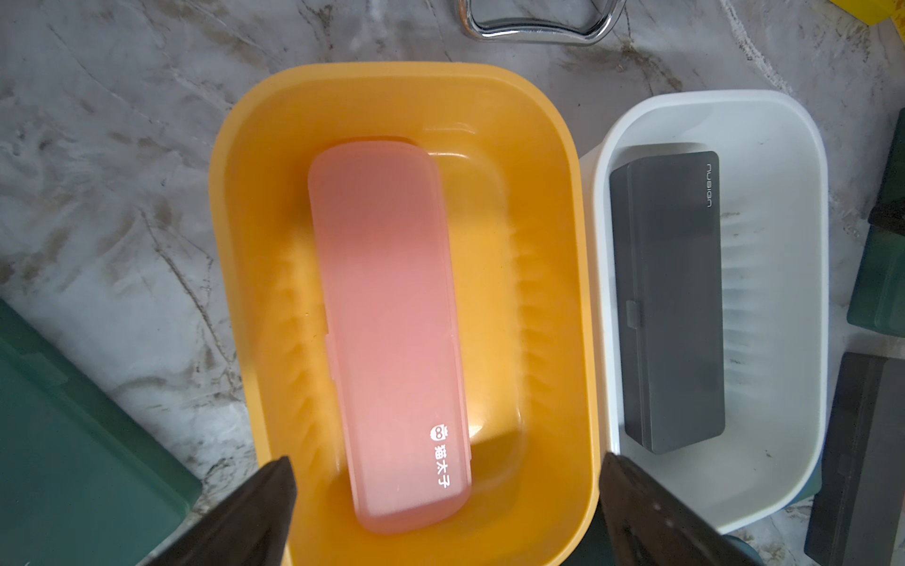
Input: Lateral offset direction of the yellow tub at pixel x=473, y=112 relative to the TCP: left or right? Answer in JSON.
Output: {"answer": "right"}
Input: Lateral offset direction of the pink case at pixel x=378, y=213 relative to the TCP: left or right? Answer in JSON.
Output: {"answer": "left"}
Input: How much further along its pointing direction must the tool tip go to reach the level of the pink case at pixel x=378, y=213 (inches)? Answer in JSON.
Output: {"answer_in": 4.5}
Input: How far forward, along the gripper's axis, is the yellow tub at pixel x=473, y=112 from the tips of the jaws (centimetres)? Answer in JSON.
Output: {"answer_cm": 12.0}
